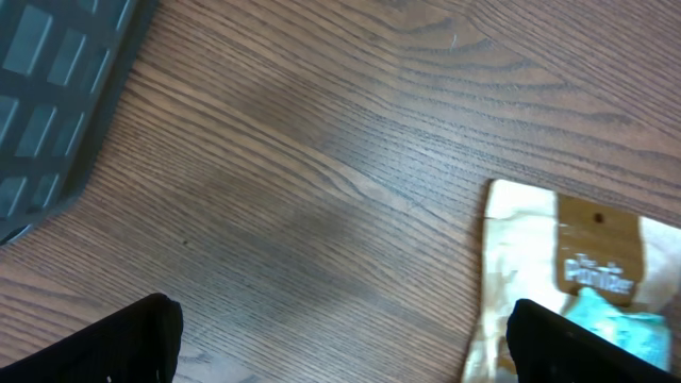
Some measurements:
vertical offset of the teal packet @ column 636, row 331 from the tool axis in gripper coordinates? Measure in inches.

5.0 in down.

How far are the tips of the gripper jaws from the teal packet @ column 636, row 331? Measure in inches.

10.6 in.

